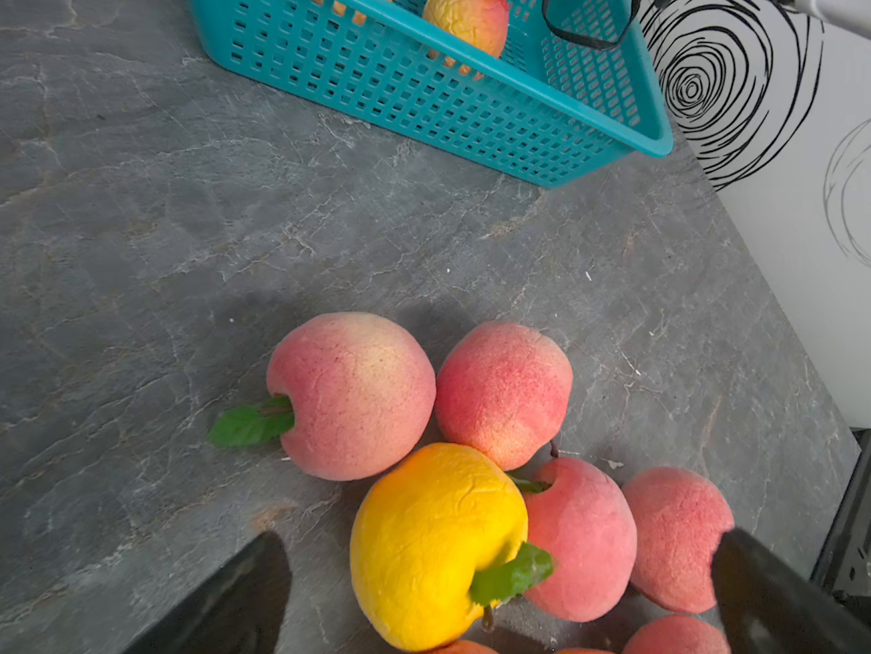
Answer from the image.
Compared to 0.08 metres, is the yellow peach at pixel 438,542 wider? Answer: No.
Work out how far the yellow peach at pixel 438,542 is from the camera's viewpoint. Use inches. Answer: 7.0 inches.
